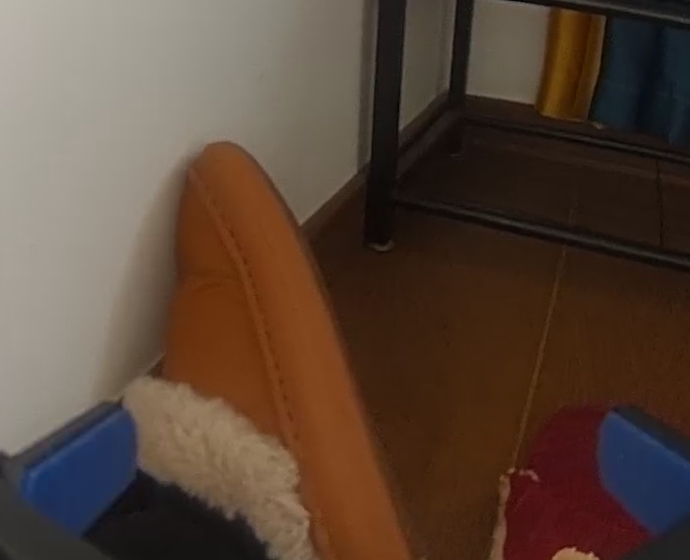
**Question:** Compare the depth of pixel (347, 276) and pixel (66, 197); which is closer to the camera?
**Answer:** pixel (66, 197)

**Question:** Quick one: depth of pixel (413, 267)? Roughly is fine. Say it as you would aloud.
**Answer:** sixty-seven centimetres

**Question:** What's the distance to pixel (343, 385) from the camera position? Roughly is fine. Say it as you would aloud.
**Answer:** thirty-two centimetres

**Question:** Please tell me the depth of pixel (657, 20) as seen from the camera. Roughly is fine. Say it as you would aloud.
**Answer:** fifty-one centimetres

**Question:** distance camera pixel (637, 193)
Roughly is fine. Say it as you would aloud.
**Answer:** eighty-six centimetres

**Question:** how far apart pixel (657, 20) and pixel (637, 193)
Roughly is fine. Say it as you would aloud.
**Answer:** thirty-eight centimetres

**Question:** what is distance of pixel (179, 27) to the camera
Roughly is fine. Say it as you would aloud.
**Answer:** thirty-five centimetres

